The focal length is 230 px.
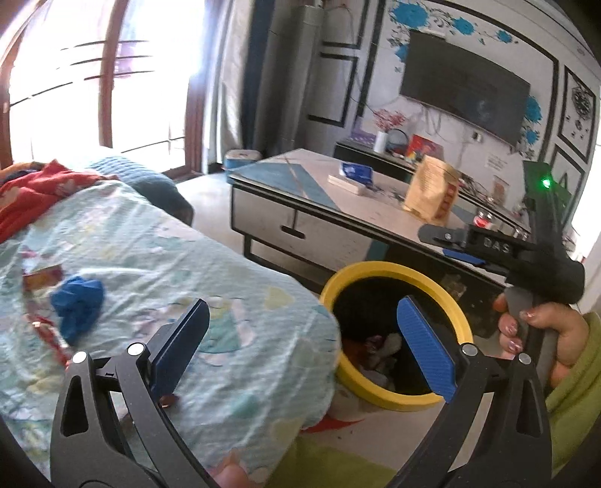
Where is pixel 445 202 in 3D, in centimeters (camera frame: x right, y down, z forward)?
(52.8, -13.5, 72.1)

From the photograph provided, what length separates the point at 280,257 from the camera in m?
1.122

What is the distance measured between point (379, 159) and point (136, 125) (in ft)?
6.444

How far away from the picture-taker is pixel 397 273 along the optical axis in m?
0.403

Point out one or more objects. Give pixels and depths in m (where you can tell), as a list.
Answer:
- yellow bin (394, 338): 0.430 m
- blue wad (77, 304)

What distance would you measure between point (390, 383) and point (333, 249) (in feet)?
1.742

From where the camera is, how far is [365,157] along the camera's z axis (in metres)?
1.803

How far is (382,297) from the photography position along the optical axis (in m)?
0.423

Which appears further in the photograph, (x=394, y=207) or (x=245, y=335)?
(x=394, y=207)

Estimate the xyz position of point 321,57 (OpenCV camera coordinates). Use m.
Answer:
(0.217, -1.914, 1.879)

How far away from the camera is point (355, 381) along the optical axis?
219 millimetres

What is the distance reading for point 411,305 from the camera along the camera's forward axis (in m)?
0.096

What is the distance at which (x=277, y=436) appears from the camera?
4.99 inches

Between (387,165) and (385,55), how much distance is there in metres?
1.186

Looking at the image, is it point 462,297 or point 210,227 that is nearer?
point 462,297

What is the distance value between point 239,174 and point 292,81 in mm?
1568

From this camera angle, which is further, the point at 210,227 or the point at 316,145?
the point at 316,145

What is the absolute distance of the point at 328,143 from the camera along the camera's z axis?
2318mm
